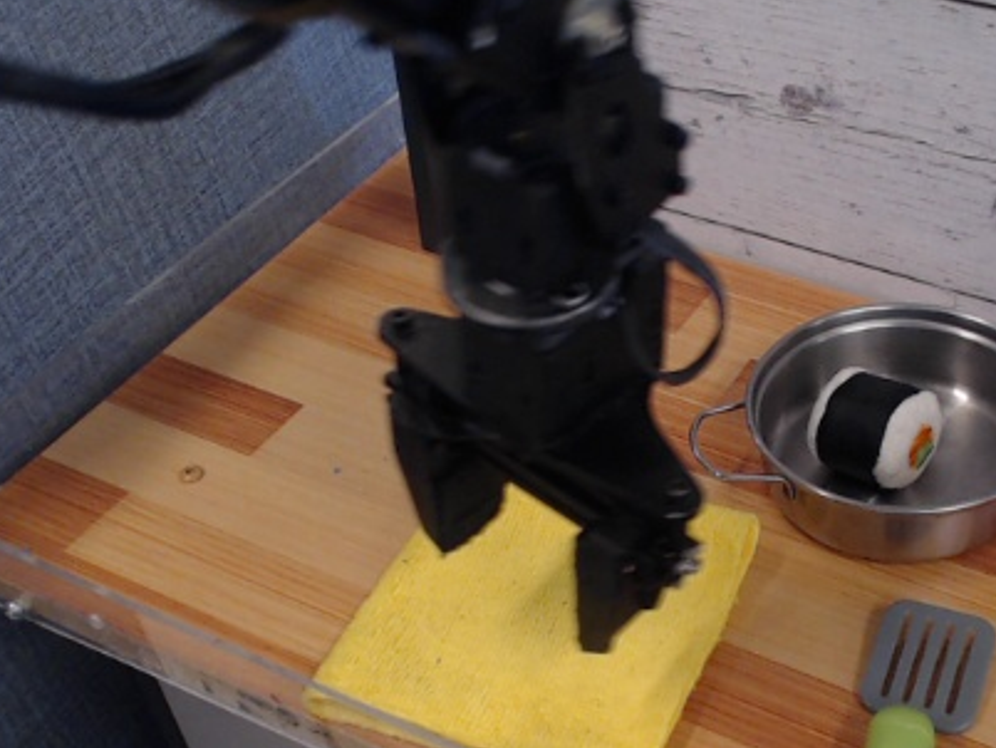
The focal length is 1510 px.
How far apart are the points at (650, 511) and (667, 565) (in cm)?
1.4
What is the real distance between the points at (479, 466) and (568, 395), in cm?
7.1
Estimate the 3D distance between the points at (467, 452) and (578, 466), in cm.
5.1
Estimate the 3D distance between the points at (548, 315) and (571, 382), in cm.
3.0
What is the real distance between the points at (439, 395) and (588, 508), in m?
0.052
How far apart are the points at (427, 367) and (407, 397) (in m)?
0.016
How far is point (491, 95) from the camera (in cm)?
32.1
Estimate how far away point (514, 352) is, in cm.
34.3
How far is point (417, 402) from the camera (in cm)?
39.0
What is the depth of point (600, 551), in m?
0.365
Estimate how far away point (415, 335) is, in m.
0.386
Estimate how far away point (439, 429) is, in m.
0.393
